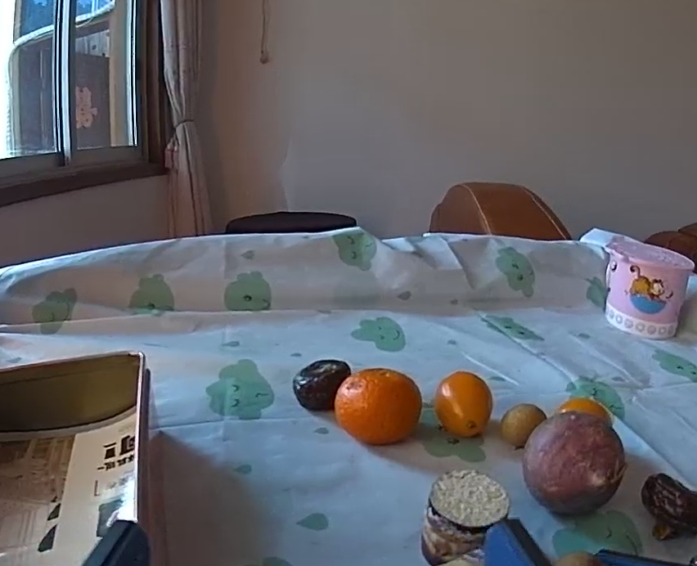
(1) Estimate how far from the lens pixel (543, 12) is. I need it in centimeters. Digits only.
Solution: 228.0
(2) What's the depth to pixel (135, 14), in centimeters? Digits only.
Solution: 202.8
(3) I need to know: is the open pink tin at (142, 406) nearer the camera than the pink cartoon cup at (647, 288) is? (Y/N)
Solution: Y
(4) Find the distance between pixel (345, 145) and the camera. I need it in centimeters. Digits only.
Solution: 258.5
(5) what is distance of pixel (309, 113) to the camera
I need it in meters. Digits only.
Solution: 2.559
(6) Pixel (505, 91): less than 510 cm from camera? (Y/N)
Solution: Y
